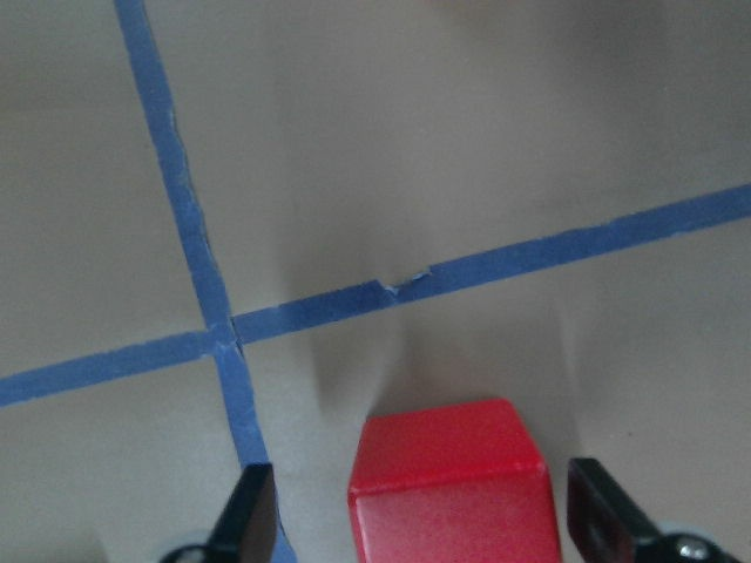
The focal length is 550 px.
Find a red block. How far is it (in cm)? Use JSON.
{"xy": [450, 483], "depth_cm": 13.3}
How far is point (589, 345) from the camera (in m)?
0.173
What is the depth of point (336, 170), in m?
0.172
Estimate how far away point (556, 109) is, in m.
0.167
